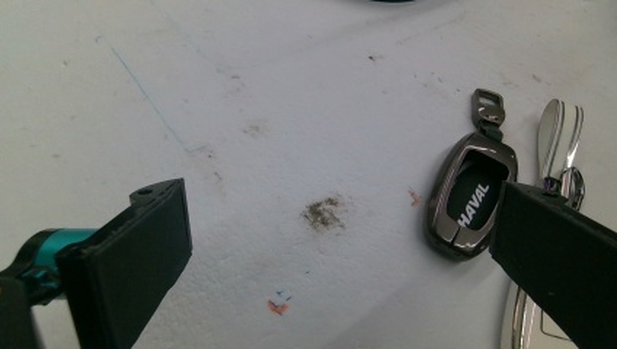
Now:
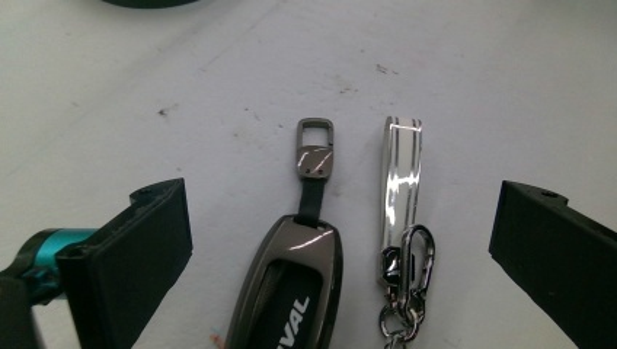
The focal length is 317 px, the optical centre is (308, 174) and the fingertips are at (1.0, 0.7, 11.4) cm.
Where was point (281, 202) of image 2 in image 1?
[460, 132]
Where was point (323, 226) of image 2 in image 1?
[505, 146]
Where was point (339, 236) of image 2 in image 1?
[516, 155]
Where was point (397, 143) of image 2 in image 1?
[563, 113]
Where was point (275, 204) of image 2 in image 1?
[457, 131]
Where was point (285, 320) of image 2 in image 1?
[471, 193]
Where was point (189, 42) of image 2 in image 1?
[389, 24]
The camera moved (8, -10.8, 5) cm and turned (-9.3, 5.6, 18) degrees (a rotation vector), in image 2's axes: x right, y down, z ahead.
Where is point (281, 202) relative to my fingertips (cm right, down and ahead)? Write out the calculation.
Match in image 1: (460, 132)
Lens distortion: small
Without the rotation = (460, 132) rotated by (9.3, -5.6, -18) degrees = (402, 40)
Parallax in y = 40 − 202 = -162 px
Pixels from centre = 40 − 174 = -134 px
Depth = (focal length × move down − pixels from centre × move ahead) / parallax = (317 × (-10.8) − (-134) × 5) / (-162) = (-3423.6 − (-670)) / (-162) = -2753.6 / (-162) = 17.0 cm
Right of the camera = (x − centre x) × depth / focal length = (281 − 308) × 17.0 / 317 = -1.4 cm
Down from the camera = (y − centre y) × depth / focal length = (202 − 174) × 17.0 / 317 = 1.5 cm
From the fingertips = (right, down, depth) − fingertips = (-1.4, 1.5, 17.0) − (1.0, 0.7, 11.4) = (-2.4, 0.8, 5.6) cm
Between the fingers? no
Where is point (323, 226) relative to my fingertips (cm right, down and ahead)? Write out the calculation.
Match in image 1: (505, 146)
Lens distortion: small
Without the rotation = (505, 146) rotated by (9.3, -5.6, -18) degrees = (446, 42)
Parallax in y = 42 − 226 = -184 px
Pixels from centre = 42 − 174 = -132 px
Depth = (focal length × move down − pixels from centre × move ahead) / parallax = (317 × (-10.8) − (-132) × 5) / (-184) = (-3423.6 − (-660)) / (-184) = -2763.6 / (-184) = 15.0 cm
Right of the camera = (x − centre x) × depth / focal length = (323 − 308) × 15.0 / 317 = 0.7 cm
Down from the camera = (y − centre y) × depth / focal length = (226 − 174) × 15.0 / 317 = 2.5 cm
From the fingertips = (right, down, depth) − fingertips = (0.7, 2.5, 15.0) − (1.0, 0.7, 11.4) = (-0.3, 1.8, 3.6) cm
Between the fingers? no
